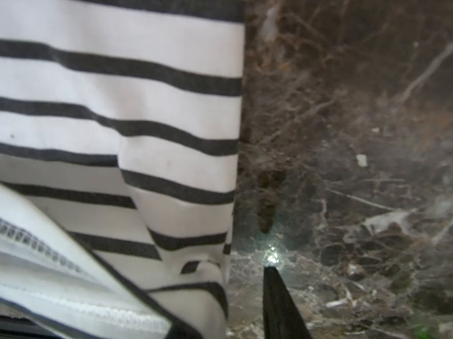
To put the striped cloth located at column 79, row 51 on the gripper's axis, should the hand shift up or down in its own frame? up
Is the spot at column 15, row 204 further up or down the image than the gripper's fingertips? up
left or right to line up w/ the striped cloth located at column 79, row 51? left
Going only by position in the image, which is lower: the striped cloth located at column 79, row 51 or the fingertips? the fingertips
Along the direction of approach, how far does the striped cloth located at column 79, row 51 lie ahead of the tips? 0.9 cm
